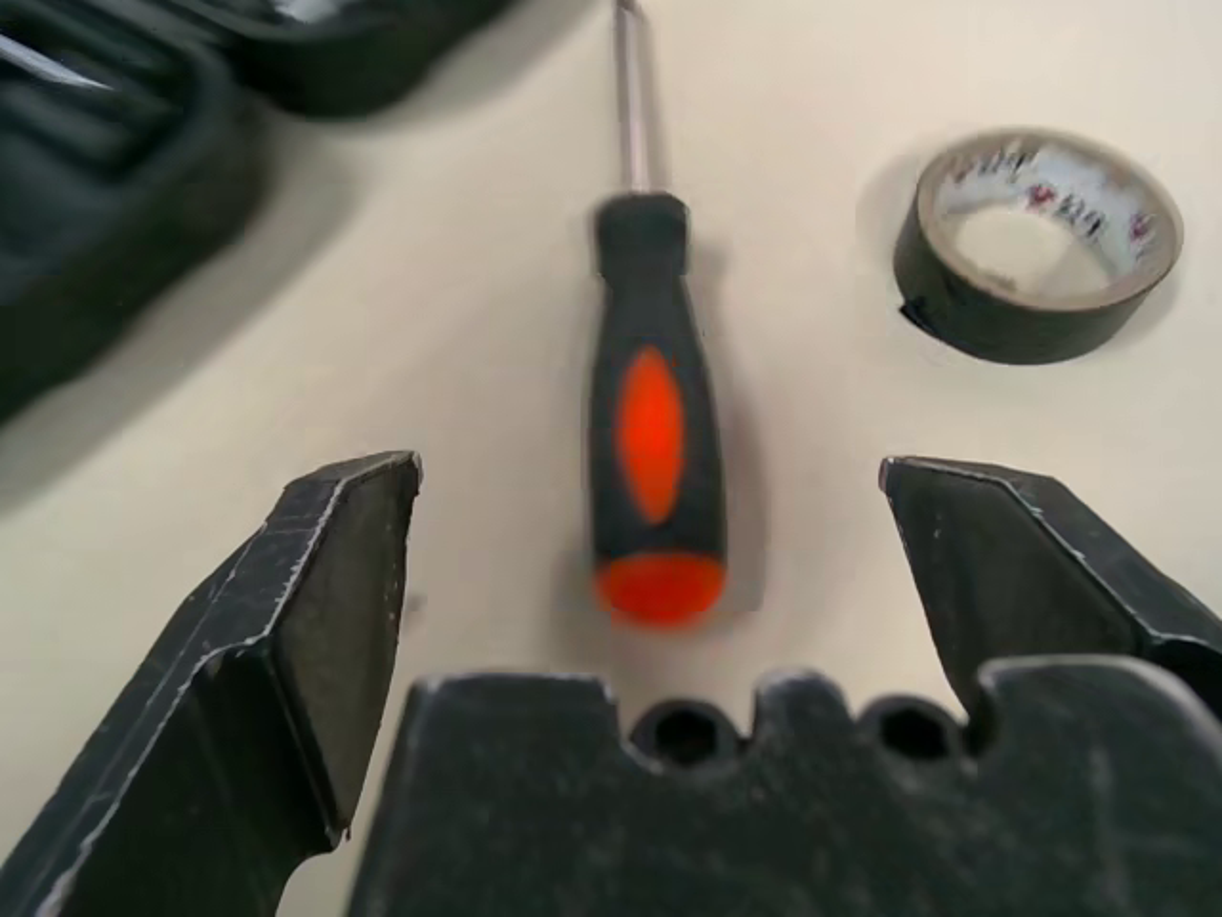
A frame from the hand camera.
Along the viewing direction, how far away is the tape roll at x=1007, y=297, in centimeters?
15.3 cm.
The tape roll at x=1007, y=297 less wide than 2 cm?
No.
